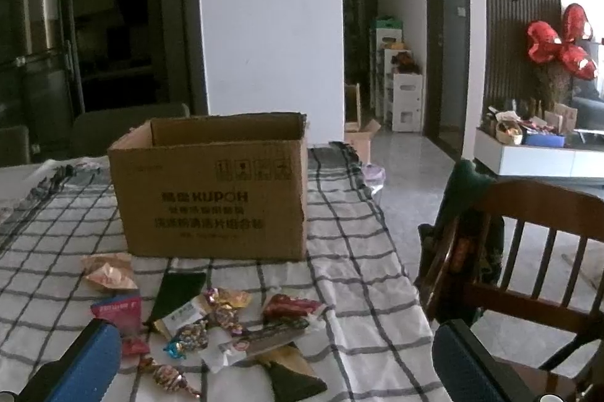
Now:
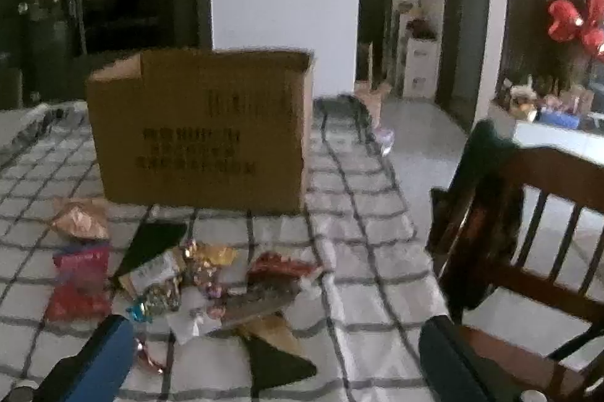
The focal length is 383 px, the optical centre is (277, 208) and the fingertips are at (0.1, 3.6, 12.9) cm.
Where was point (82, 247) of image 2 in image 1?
[114, 298]
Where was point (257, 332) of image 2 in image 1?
[275, 360]
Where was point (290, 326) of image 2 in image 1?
[302, 354]
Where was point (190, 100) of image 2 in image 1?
[203, 167]
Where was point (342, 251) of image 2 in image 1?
[341, 289]
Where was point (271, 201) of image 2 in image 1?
[277, 250]
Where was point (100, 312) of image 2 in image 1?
[138, 352]
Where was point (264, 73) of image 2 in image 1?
[266, 143]
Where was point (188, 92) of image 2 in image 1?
[200, 160]
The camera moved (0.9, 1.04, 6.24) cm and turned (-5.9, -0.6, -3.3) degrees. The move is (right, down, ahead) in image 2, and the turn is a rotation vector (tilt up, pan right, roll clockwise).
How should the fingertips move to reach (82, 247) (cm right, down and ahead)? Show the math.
Match in image 1: (114, 298)
Lens distortion: too large to triangulate
Depth by eye ≈ 31.6 cm
Right of the camera ≈ -17.8 cm
Down from the camera ≈ 3.6 cm
From the fingertips = (right, down, depth) - fingertips = (-17.8, 3.6, 31.6) - (0.1, 3.6, 12.9) = (-17.9, 0.0, 18.7) cm
Between the fingers? no
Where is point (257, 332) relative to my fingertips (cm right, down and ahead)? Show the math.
Match in image 1: (275, 360)
Lens distortion: too large to triangulate
Depth by eye ≈ 25.9 cm
Right of the camera ≈ -1.4 cm
Down from the camera ≈ 8.8 cm
From the fingertips = (right, down, depth) - fingertips = (-1.4, 8.8, 25.9) - (0.1, 3.6, 12.9) = (-1.5, 5.2, 13.0) cm
Between the fingers? no
